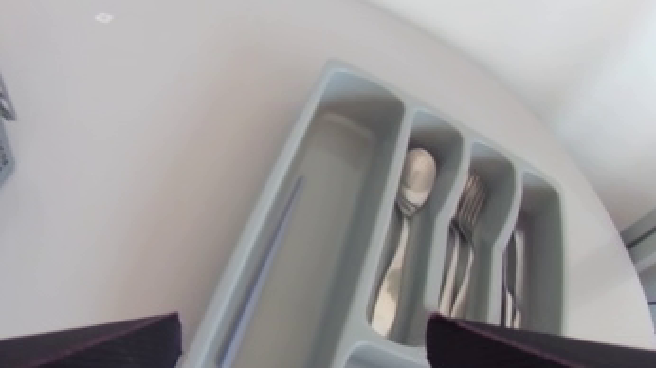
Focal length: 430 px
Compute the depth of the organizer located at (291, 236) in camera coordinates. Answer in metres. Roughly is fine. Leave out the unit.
0.34
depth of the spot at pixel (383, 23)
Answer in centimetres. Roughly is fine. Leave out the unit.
59
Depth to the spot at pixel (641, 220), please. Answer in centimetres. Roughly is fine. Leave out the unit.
53
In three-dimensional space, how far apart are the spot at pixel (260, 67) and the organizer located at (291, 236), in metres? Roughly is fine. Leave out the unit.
0.20
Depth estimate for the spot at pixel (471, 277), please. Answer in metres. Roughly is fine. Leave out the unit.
0.37
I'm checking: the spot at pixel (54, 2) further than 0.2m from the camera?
yes
